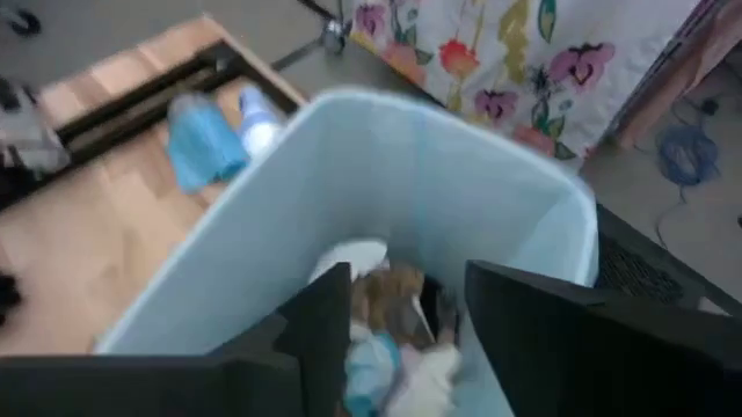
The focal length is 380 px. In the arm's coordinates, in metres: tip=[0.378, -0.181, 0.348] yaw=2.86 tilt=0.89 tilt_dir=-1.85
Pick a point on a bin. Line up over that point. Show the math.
Bin: at (383, 169)
Spot straight below the gripper: (389, 367)
Gap right in the image: about -0.004 m
Gap up in the image: about 0.121 m
Image right, in the arm's axes = (cos(yaw), sin(yaw)) = (cos(2.86), sin(2.86)) = (-0.961, 0.278)
Image up, in the arm's axes = (-sin(yaw), cos(yaw)) = (-0.278, -0.961)
Move = gap right * image right + gap up * image up = -0.004 * (-0.961, 0.278) + 0.121 * (-0.278, -0.961) = (-0.030, -0.117) m
Goal = tip + move = (0.378, -0.181) + (-0.030, -0.117) = (0.348, -0.298) m
Length of the move = sqrt((-0.030)^2 + (-0.117)^2) = 0.121 m
Lined up already (within 0.02 m)? 0.121 >= 0.02, so no
